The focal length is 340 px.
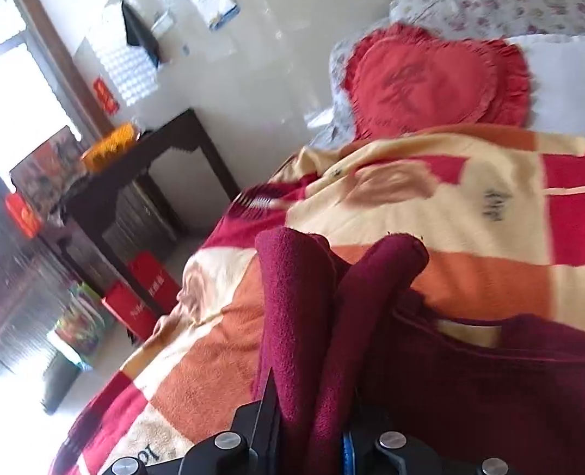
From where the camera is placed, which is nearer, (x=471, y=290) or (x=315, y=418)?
(x=315, y=418)

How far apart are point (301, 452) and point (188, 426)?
0.851 feet

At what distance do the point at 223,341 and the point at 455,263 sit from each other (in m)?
0.25

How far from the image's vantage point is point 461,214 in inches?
11.15

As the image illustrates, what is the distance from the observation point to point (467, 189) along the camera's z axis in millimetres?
308

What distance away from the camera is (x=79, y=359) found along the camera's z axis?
1.58 metres

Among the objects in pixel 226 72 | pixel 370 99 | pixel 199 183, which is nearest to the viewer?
pixel 370 99

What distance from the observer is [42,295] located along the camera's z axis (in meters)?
1.81

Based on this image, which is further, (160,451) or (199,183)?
(199,183)

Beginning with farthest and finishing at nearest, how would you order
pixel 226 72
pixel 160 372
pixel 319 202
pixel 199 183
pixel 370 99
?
pixel 199 183 → pixel 226 72 → pixel 370 99 → pixel 319 202 → pixel 160 372

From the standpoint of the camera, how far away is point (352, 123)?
0.86 metres

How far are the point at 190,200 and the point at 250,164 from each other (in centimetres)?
67.5

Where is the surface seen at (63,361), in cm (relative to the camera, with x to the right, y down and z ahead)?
(-147.4, 71.1, 165.4)

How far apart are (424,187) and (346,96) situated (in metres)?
0.61

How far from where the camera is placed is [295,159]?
1.893 ft

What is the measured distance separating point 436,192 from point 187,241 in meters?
2.24

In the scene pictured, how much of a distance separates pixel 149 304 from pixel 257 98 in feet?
3.48

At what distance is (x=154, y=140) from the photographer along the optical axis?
4.858 feet

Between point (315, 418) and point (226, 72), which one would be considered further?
point (226, 72)

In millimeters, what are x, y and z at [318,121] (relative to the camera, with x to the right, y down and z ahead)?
(105, -498, 1372)

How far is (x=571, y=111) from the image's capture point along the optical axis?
0.41 metres

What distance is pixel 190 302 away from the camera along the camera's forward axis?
47.6 centimetres

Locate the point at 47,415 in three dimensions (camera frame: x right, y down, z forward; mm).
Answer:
(-1604, 1038, 1486)
